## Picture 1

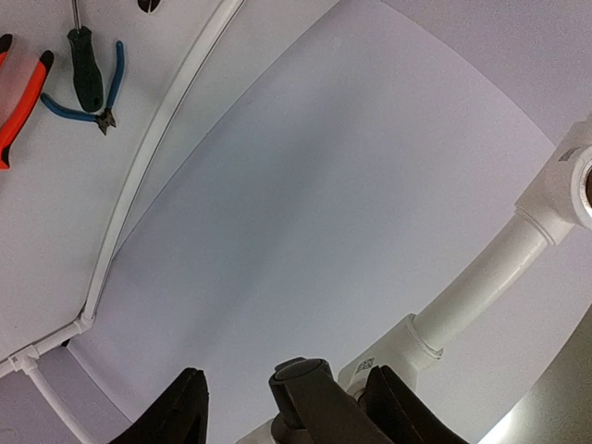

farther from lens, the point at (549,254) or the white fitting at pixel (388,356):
point at (549,254)
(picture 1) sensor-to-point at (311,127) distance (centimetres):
59
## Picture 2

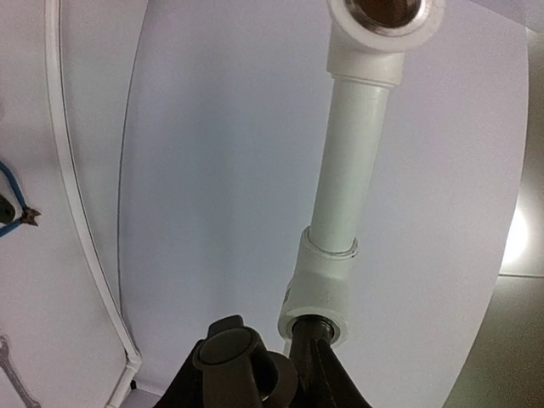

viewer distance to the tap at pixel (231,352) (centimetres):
7
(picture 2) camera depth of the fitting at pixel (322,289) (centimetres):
14
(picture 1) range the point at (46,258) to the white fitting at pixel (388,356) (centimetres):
50
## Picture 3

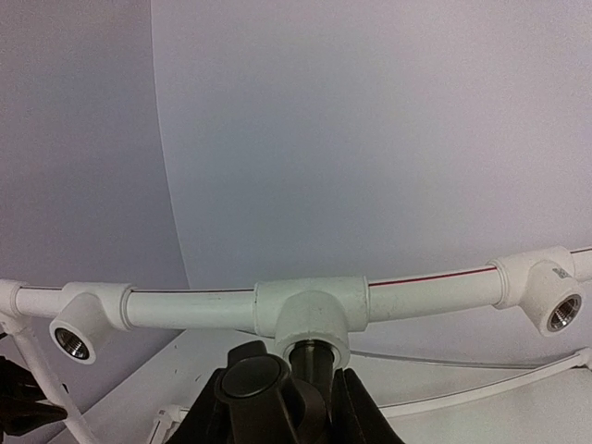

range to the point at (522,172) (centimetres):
44
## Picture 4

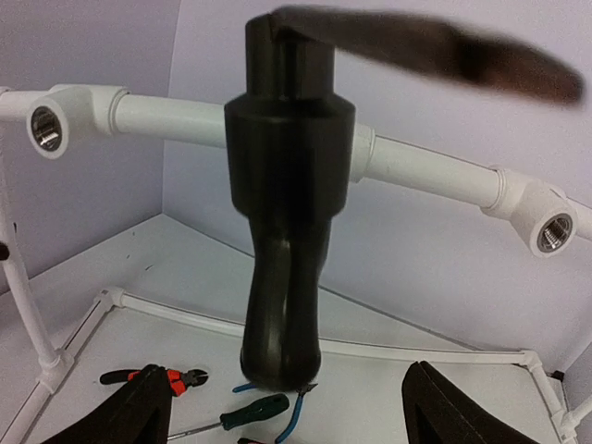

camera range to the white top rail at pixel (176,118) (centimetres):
17
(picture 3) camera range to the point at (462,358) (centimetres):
57
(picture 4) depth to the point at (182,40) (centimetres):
64
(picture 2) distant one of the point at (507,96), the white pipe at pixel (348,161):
point at (507,96)
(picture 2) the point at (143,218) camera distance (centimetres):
60
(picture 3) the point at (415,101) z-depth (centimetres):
48
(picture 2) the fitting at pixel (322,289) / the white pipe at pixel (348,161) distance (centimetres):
6
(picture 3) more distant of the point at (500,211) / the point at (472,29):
point at (500,211)
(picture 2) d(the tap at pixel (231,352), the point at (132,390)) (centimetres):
90
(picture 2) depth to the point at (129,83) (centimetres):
53
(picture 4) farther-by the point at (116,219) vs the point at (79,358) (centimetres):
31
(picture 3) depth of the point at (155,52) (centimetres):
66
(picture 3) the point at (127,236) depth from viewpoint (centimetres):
65
